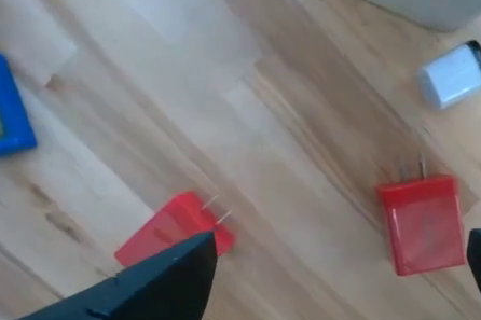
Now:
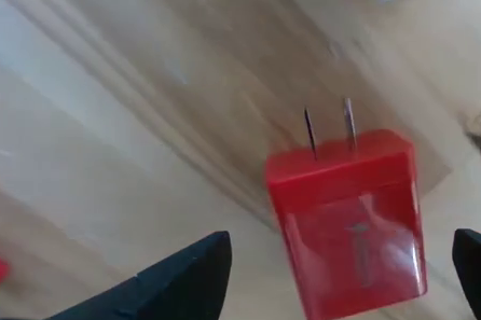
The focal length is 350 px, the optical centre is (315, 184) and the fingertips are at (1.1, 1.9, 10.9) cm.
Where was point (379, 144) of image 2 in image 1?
[437, 177]
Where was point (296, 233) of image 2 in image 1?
[394, 218]
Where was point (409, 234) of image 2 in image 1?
[455, 226]
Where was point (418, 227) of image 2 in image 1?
[459, 223]
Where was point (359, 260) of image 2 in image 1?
[427, 237]
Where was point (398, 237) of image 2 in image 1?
[449, 226]
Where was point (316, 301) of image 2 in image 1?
[402, 260]
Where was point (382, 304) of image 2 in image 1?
[441, 266]
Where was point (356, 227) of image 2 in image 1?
[426, 218]
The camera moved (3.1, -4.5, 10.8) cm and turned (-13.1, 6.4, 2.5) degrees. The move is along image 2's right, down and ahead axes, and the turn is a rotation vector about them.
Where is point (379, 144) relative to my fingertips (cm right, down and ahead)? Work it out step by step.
Same point in image 1: (437, 177)
Lens distortion: small
With the camera's turn undone = (437, 177) rotated by (13.1, -6.4, -2.5) degrees = (396, 92)
Shift in y = 92 − 144 = -52 px
Pixels from centre = 92 − 184 = -92 px
Depth = (focal length × move down − pixels from centre × move ahead) ÷ shift = (350 × (-4.5) − (-92) × 10.8) ÷ (-52) = (-1575 − (-993.6)) ÷ (-52) = -581.4 ÷ (-52) = 11.2 cm
Right of the camera = (x − centre x) × depth ÷ focal length = (379 − 315) × 11.2 ÷ 350 = 2.0 cm
Down from the camera = (y − centre y) × depth ÷ focal length = (144 − 184) × 11.2 ÷ 350 = -1.3 cm
Offset = (right, down, depth) − fingertips = (2.0, -1.3, 11.2) − (1.1, 1.9, 10.9) = (0.9, -3.2, 0.3) cm
Would closing now pinch that exact spot? no
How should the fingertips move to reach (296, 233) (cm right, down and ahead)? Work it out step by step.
Same point in image 1: (394, 218)
Lens distortion: small
With the camera's turn undone = (394, 218) rotated by (13.1, -6.4, -2.5) degrees = (354, 135)
Shift in y = 135 − 233 = -98 px
Pixels from centre = 135 − 184 = -49 px
Depth = (focal length × move down − pixels from centre × move ahead) ÷ shift = (350 × (-4.5) − (-49) × 10.8) ÷ (-98) = (-1575 − (-529.2)) ÷ (-98) = -1045.8 ÷ (-98) = 10.7 cm
Right of the camera = (x − centre x) × depth ÷ focal length = (296 − 315) × 10.7 ÷ 350 = -0.6 cm
Down from the camera = (y − centre y) × depth ÷ focal length = (233 − 184) × 10.7 ÷ 350 = 1.5 cm
Offset = (right, down, depth) − fingertips = (-0.6, 1.5, 10.7) − (1.1, 1.9, 10.9) = (-1.7, -0.4, -0.2) cm
Would closing now pinch that exact spot? yes
